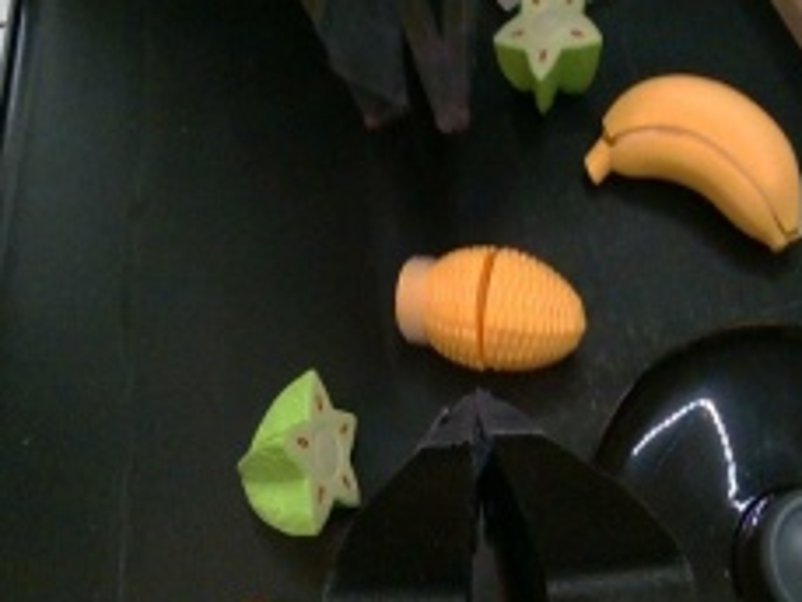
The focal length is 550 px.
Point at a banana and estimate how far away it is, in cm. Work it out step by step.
Location: (702, 134)
Opposite edges: (606, 113), (799, 185)
Size in the image = sqrt((799 - 606)**2 + (185 - 113)**2) = 206 px
Actual size ~ 8.3 cm
Depth = focal length * actual size / size in the image = 550 * 8.3 / 206 = 22.2 cm
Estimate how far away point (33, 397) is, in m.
0.292
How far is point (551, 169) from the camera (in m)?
0.268
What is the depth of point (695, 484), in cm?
15.3
